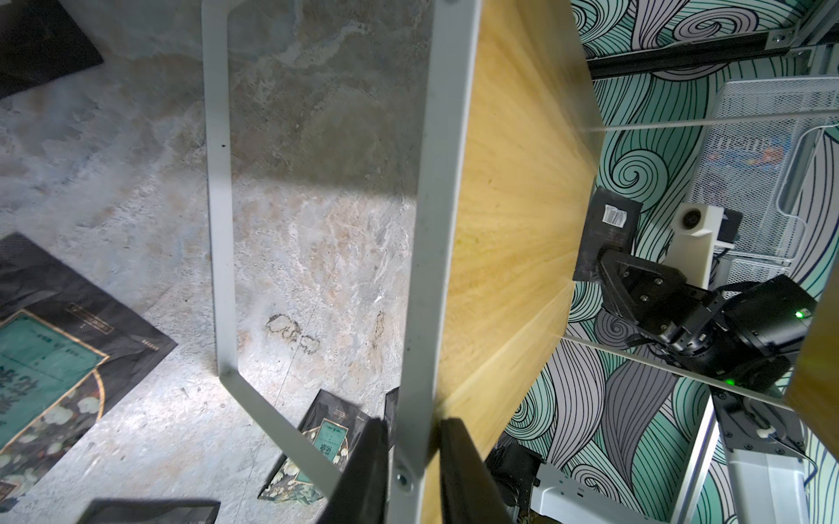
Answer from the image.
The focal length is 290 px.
Aim at the white frame post at pixel (436, 227) image vertical direction = up
the white frame post at pixel (436, 227) axial distance ahead of gripper (millimetres) = 9
